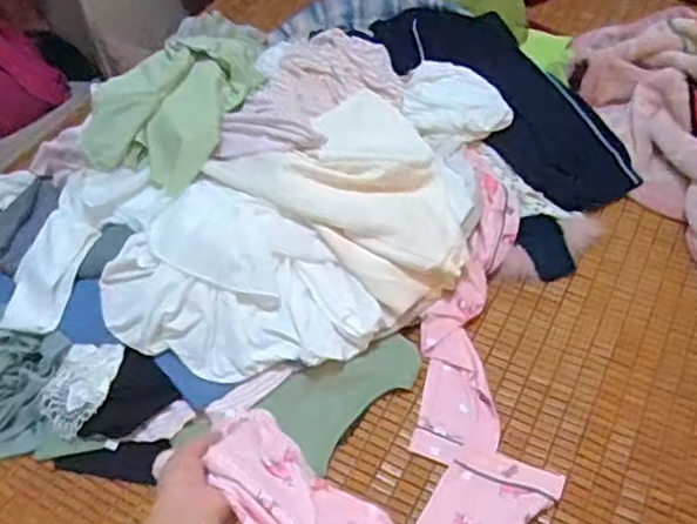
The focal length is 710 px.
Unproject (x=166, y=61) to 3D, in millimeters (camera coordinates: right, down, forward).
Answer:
(-308, -338, 1191)

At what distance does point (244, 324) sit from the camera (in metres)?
1.03

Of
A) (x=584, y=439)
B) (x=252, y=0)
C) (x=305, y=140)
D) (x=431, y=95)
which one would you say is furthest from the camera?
(x=252, y=0)

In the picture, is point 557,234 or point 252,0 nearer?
point 557,234

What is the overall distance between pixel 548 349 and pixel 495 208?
24.9cm

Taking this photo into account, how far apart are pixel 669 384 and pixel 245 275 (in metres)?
0.63

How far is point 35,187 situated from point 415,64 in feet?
2.50

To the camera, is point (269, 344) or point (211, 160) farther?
point (211, 160)

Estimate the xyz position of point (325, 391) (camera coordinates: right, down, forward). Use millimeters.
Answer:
(-33, 184, 1004)

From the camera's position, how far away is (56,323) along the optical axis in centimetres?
106.5

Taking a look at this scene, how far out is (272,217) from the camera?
1.04 meters

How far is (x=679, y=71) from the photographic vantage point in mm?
1385

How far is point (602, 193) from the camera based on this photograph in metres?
1.31

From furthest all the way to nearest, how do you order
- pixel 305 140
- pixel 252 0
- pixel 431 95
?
1. pixel 252 0
2. pixel 431 95
3. pixel 305 140

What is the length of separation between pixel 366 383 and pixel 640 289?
481 mm

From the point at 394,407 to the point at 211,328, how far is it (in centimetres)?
28.8

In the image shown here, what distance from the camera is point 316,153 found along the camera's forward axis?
3.520 ft

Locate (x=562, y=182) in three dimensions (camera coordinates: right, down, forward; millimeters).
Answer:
(406, -150, 1339)

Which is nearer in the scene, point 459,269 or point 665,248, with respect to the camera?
point 459,269

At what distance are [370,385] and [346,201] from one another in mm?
275

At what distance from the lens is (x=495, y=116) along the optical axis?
123.1 cm

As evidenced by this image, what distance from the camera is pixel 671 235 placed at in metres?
1.21

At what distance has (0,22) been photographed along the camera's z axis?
2117 millimetres
